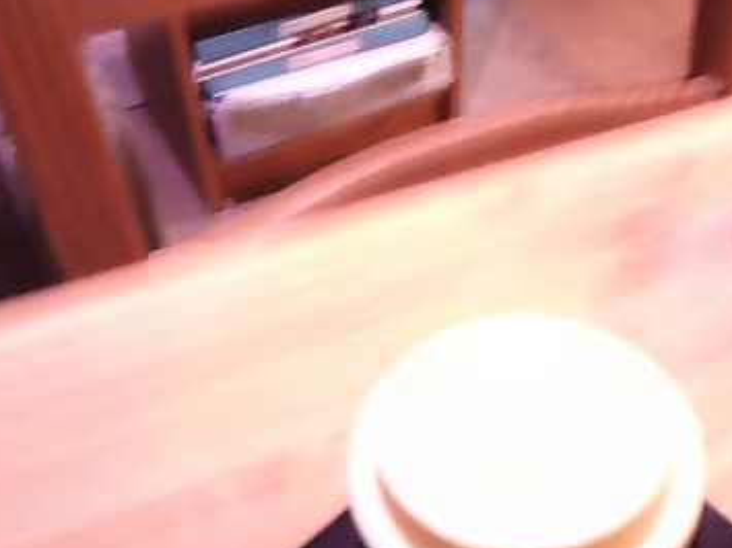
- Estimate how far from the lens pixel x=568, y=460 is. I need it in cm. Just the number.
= 8.6
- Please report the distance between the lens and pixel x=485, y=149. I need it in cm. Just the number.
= 39.6
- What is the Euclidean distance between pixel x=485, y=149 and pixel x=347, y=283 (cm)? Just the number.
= 22.6
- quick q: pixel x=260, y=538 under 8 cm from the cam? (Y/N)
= N
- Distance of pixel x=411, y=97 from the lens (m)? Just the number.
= 1.306
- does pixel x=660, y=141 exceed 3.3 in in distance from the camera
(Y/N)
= Y
